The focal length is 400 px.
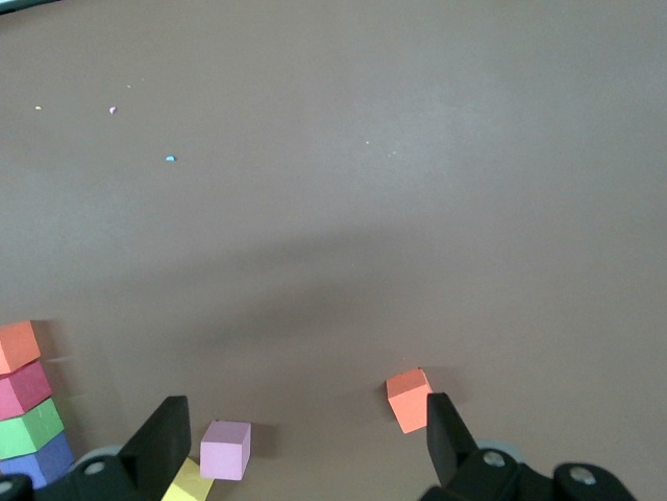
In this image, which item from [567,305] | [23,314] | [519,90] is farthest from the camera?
[23,314]

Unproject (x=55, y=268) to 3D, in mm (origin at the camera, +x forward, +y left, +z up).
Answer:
(625, 438, -26)

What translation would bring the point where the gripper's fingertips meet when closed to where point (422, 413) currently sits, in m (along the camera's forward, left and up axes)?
(0.411, -0.135, -0.171)

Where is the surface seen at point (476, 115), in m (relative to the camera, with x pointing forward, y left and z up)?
(0.559, -0.196, 0.190)

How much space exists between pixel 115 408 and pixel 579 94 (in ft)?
2.796

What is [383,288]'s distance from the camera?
605mm

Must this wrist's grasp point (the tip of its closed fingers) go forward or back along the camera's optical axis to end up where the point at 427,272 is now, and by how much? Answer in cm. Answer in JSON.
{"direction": "forward", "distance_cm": 43.4}

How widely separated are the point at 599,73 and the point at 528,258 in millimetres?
267

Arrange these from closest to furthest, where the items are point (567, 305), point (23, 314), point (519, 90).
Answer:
1. point (519, 90)
2. point (567, 305)
3. point (23, 314)

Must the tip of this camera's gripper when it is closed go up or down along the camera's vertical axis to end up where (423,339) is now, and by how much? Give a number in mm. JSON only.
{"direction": "down", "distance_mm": 74}

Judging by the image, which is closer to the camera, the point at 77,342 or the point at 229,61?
the point at 229,61

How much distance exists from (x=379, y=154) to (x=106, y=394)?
22.84 inches

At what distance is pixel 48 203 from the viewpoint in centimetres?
60.9

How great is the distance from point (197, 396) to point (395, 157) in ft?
1.592

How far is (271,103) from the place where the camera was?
570 millimetres

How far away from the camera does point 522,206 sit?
57.6 centimetres

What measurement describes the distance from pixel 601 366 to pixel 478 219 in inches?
11.72

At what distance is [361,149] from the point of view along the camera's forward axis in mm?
575

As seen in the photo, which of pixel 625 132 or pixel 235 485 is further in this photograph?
pixel 235 485

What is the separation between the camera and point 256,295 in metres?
0.616

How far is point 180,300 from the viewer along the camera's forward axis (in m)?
0.623

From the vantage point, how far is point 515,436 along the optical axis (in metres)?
0.632

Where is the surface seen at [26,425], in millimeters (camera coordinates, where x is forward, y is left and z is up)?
(606, 469, -262)

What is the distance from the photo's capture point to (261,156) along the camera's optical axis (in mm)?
583

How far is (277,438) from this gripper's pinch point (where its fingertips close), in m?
0.553

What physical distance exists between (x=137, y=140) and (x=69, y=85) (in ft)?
0.406

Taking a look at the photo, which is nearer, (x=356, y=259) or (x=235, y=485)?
(x=356, y=259)
